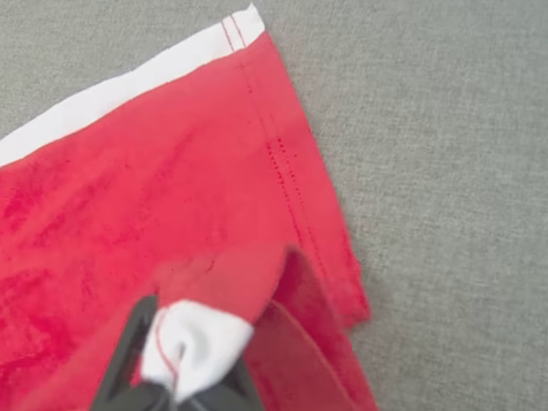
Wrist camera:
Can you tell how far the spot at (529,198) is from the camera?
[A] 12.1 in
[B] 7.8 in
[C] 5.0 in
B

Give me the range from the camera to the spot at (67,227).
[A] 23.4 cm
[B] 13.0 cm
A

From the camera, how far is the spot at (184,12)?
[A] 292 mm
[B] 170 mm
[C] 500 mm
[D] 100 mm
A

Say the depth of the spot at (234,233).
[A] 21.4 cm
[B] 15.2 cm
A

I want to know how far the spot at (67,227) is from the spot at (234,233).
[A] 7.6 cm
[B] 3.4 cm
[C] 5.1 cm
A

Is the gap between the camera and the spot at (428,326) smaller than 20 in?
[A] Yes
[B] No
A

